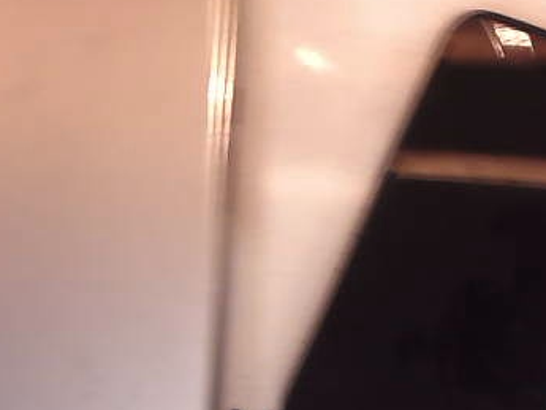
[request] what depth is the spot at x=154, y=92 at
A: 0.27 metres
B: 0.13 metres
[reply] A
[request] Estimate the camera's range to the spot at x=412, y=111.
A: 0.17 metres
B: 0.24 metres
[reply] B
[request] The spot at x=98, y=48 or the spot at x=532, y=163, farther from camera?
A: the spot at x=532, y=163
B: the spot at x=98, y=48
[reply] B
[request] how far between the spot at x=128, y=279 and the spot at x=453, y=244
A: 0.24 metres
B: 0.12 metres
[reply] B
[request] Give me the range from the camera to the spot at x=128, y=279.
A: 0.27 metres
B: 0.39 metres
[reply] A
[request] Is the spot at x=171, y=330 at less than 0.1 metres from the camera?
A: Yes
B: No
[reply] B
